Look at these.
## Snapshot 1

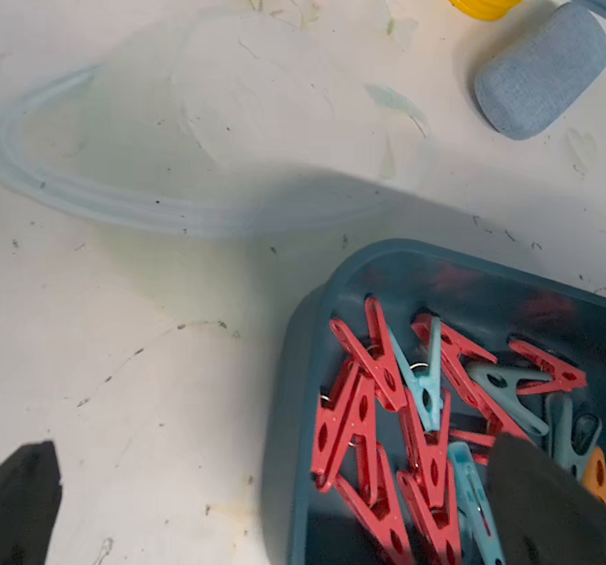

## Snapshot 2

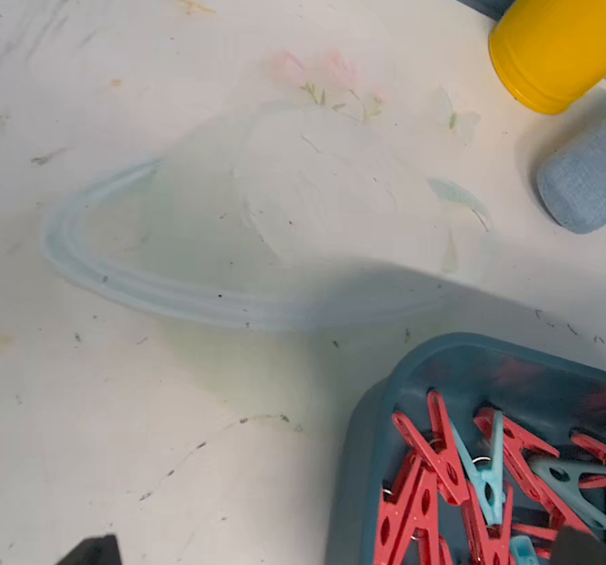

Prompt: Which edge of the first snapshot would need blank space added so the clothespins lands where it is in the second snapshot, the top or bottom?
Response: top

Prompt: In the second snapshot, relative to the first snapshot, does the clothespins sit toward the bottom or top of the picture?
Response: bottom

